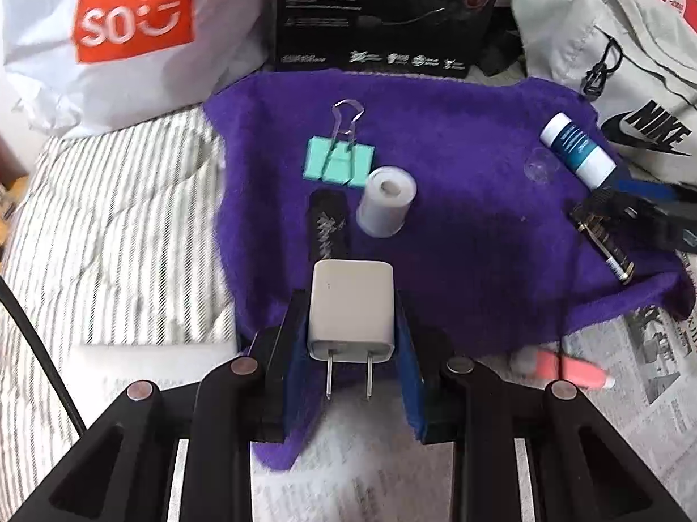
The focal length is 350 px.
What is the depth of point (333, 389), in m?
0.160
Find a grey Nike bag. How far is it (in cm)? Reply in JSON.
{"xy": [596, 33], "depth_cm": 24.3}
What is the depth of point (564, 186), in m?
0.266
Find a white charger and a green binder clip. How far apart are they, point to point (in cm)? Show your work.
White charger: pixel (351, 312), depth ≈ 10.2 cm
Green binder clip: pixel (332, 161), depth ≈ 22.7 cm
Gap in the image plane ≈ 6.4 cm
Depth gap = 22.7 - 10.2 = 12.5 cm
Distance = √(gap in the image plane² + depth gap²) = √(6.4² + 12.5²) = 14.0 cm
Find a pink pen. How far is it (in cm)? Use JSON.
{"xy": [540, 363], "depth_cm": 16.5}
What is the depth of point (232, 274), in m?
0.151
